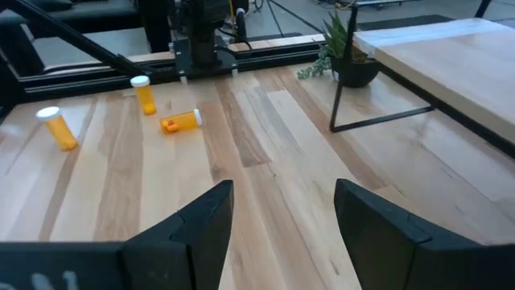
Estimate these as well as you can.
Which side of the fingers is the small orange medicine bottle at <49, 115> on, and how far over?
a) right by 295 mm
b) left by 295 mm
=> b)
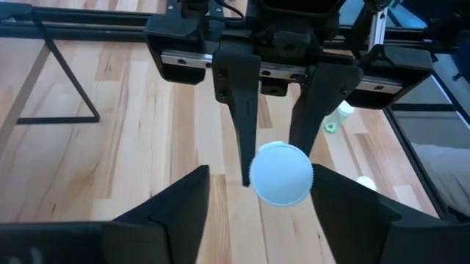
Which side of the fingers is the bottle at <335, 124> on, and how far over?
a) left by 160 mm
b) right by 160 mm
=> b)
